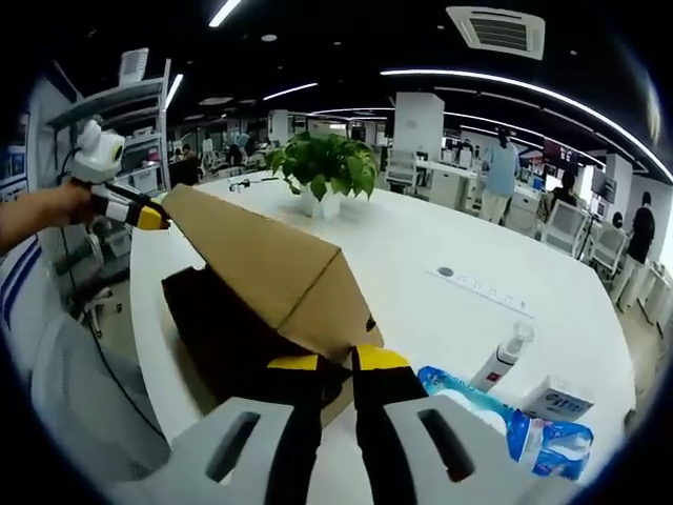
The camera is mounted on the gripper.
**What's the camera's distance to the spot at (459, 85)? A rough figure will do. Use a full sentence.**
The depth of the spot at (459, 85) is 331 cm.

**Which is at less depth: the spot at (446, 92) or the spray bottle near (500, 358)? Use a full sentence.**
Of the spot at (446, 92) and the spray bottle near (500, 358), the lower depth value goes to the spray bottle near (500, 358).

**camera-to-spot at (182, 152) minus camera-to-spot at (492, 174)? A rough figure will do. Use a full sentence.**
In this image, the spot at (182, 152) is behind the spot at (492, 174) by roughly 244 cm.

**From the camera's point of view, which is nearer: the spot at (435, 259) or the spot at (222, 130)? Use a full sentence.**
Between the spot at (435, 259) and the spot at (222, 130), the one more in the foreground is the spot at (435, 259).

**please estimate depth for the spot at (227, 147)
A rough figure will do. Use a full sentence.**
The picture puts the spot at (227, 147) at a depth of 532 cm.

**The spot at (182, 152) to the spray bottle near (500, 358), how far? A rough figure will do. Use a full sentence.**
The spray bottle near (500, 358) lies at a distance from the spot at (182, 152) of about 664 cm.

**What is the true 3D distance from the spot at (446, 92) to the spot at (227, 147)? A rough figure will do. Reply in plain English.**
Straight-line distance, the spot at (446, 92) to the spot at (227, 147): 601 cm.

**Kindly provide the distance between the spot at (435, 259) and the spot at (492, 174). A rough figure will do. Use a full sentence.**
Taking depth into account, the spot at (435, 259) and the spot at (492, 174) are 230 cm apart.

